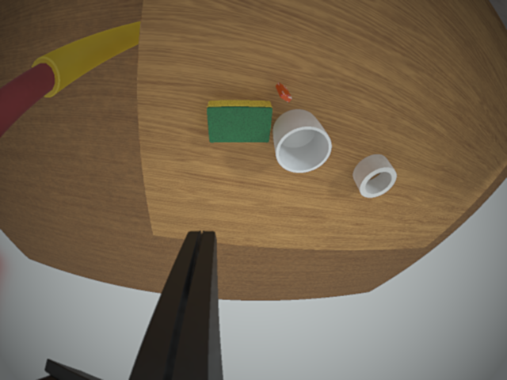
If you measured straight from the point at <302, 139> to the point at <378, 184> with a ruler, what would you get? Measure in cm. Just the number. 25.7
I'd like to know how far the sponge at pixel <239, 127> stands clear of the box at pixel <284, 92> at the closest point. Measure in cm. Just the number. 2.9
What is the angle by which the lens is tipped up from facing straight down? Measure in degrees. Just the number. 47
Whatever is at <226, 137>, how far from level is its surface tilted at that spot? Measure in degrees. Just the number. 0
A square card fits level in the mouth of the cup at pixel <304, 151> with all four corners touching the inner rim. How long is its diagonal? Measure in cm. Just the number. 9.0
